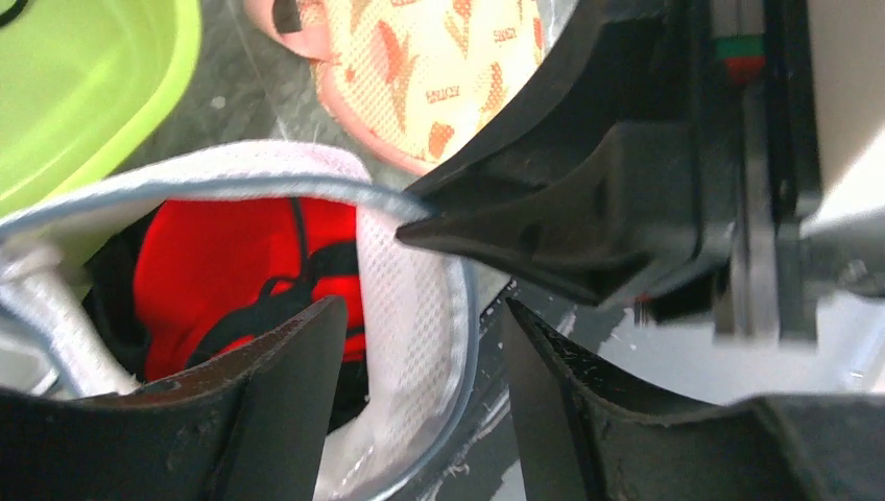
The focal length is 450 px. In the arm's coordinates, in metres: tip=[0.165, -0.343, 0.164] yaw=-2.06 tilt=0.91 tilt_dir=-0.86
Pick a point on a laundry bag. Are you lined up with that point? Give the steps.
Laundry bag: pixel (419, 320)
Going straight down, the gripper lands at: (369, 283)
Offset right in the image ~ 0.017 m
Offset up in the image ~ -0.015 m
Image right, in the arm's axes = (cos(yaw), sin(yaw)) = (cos(-2.06), sin(-2.06)) = (-0.470, -0.883)
Image up, in the arm's axes = (-sin(yaw), cos(yaw)) = (0.883, -0.470)
Move = offset right * image right + offset up * image up = 0.017 * (-0.470, -0.883) + (-0.015) * (0.883, -0.470) = (-0.021, -0.008) m
Target = tip + move = (0.165, -0.343) + (-0.021, -0.008) = (0.144, -0.351) m
Length of the move = sqrt((-0.021)**2 + (-0.008)**2) = 0.022 m
Lined up (within 0.02 m)? 0.022 >= 0.02, so no
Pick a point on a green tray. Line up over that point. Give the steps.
Green tray: pixel (96, 54)
Going straight down, the gripper lands at: (369, 283)
Offset right in the image ~ -0.119 m
Offset up in the image ~ 0.113 m
Image right, in the arm's axes = (cos(yaw), sin(yaw)) = (cos(-2.06), sin(-2.06)) = (-0.470, -0.883)
Image up, in the arm's axes = (-sin(yaw), cos(yaw)) = (0.883, -0.470)
Move = offset right * image right + offset up * image up = -0.119 * (-0.470, -0.883) + 0.113 * (0.883, -0.470) = (0.156, 0.052) m
Target = tip + move = (0.165, -0.343) + (0.156, 0.052) = (0.321, -0.291) m
Length of the move = sqrt(0.156**2 + 0.052**2) = 0.164 m
Lined up before the move (within 0.02 m)? 0.164 >= 0.02, so no
